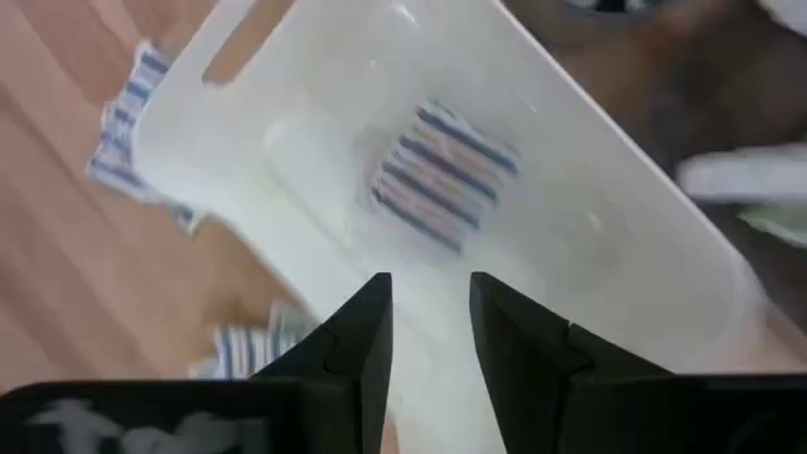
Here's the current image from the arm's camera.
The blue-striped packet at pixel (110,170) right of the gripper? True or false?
false
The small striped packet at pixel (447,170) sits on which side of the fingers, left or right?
right
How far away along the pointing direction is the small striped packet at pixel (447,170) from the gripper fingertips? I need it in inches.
4.4 in
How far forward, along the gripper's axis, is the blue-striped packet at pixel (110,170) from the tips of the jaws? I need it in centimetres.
15.3 cm
